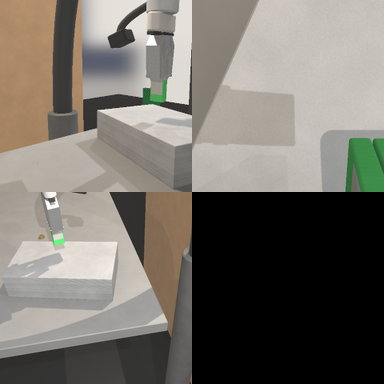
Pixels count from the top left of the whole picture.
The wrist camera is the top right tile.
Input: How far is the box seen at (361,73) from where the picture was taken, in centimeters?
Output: Roughly 14 cm.
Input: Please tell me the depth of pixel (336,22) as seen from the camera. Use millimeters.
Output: Roughly 136 mm.
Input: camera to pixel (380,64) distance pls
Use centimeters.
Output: Roughly 14 cm.
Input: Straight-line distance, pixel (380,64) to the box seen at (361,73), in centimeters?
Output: Roughly 1 cm.
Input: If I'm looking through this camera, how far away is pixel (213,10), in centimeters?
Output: Roughly 20 cm.
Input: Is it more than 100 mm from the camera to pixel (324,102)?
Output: Yes.
